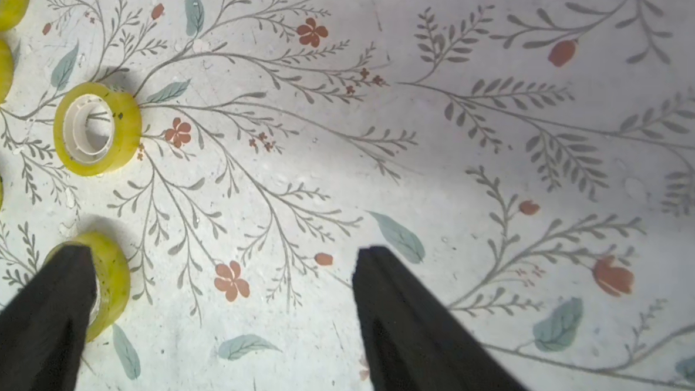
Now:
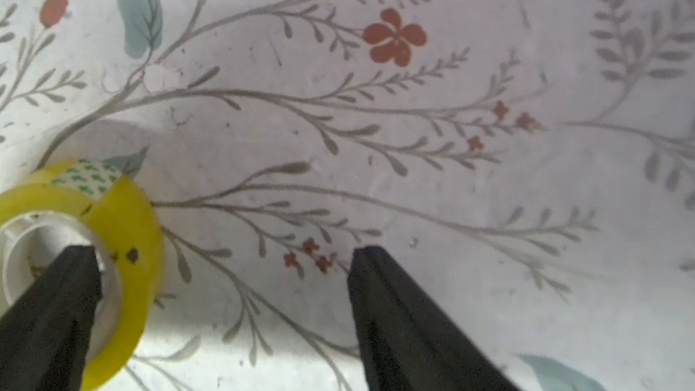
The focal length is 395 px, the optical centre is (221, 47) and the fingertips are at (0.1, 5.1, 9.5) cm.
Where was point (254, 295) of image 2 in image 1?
[233, 159]
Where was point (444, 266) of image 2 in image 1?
[330, 155]
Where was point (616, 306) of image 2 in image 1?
[426, 190]
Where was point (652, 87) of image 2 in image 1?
[449, 66]
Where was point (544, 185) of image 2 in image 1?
[387, 115]
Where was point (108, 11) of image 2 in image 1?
[180, 13]
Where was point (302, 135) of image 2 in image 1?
[263, 78]
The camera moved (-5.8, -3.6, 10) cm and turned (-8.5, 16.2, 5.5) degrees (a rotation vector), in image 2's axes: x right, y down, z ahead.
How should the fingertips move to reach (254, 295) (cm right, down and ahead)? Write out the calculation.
Match in image 1: (233, 159)
Lens distortion: small
Corrected for the turn = (233, 159) rotated by (8.5, -16.2, -5.5) degrees = (129, 104)
Disparity in y = 104 - 295 = -191 px
Pixels from centre = 104 - 47 = 57 px
Depth = (focal length * move down - pixels from centre * move ahead) / disparity = (395 * (-3.6) - 57 * 10) / (-191) = (-1422 - 570) / (-191) = -1992 / (-191) = 10.4 cm
Right of the camera ~ 0.9 cm
Down from the camera ~ 6.1 cm
Offset = (right, down, depth) - fingertips = (0.9, 6.1, 10.4) - (0.1, 5.1, 9.5) = (0.8, 1.0, 0.9) cm
Between the fingers? maybe
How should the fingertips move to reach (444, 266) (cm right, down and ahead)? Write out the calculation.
Match in image 1: (330, 155)
Lens distortion: small
Corrected for the turn = (330, 155) rotated by (8.5, -16.2, -5.5) degrees = (221, 86)
Disparity in x = 221 - 444 = -223 px
Pixels from centre = 221 - 221 = 0 px
Depth = (focal length * move right - pixels from centre * move ahead) / disparity = (395 * (-5.8) - 0 * 10) / (-223) = (-2291 - 0) / (-223) = -2291 / (-223) = 10.3 cm
Right of the camera ~ 5.8 cm
Down from the camera ~ 5.3 cm
Offset = (right, down, depth) - fingertips = (5.8, 5.3, 10.3) - (0.1, 5.1, 9.5) = (5.7, 0.2, 0.8) cm
Between the fingers? no
